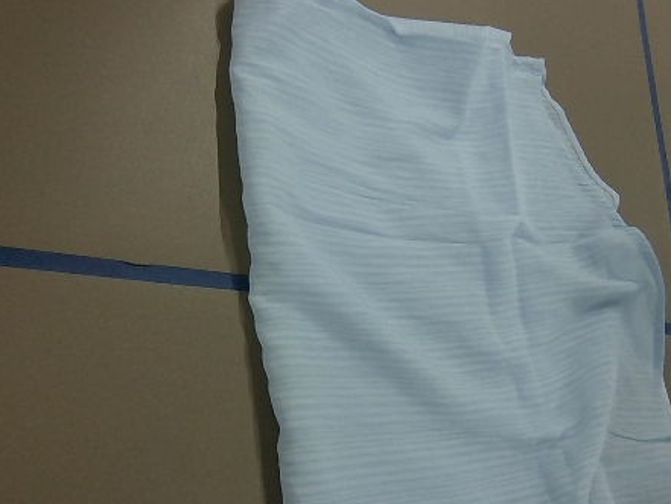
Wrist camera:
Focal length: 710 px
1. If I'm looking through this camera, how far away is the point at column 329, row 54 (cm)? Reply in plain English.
Along the camera's viewing axis, the point at column 329, row 54 is 48.0 cm out.
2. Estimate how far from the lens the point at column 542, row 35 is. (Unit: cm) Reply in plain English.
The z-distance from the camera to the point at column 542, row 35 is 62.0 cm.
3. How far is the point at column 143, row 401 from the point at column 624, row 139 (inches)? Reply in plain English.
The direct distance between the point at column 143, row 401 and the point at column 624, row 139 works out to 19.4 in.
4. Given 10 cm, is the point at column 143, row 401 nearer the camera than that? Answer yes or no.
No.
